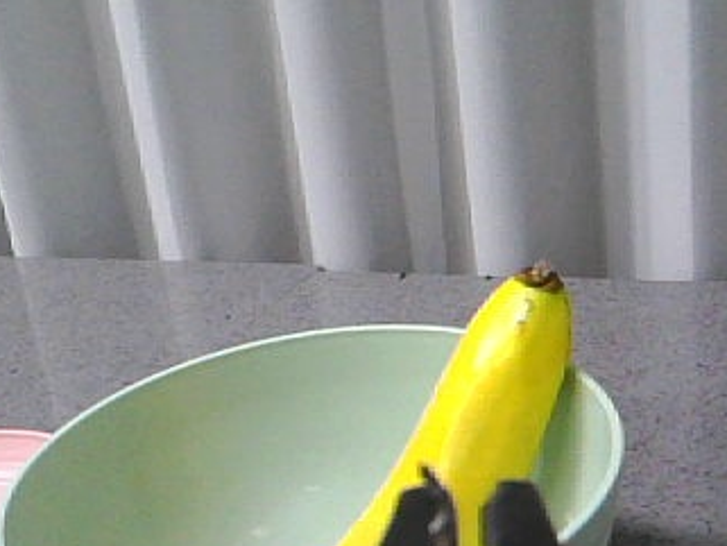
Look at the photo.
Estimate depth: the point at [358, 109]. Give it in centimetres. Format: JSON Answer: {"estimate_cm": 80.6}
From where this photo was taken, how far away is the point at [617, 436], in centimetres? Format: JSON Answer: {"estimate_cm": 34.2}
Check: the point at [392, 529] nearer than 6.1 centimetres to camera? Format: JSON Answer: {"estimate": false}
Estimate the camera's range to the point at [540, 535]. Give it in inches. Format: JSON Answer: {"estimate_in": 3.9}
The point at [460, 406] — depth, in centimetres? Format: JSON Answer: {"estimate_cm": 38.3}
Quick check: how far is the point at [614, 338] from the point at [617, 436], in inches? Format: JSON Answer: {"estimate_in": 12.4}
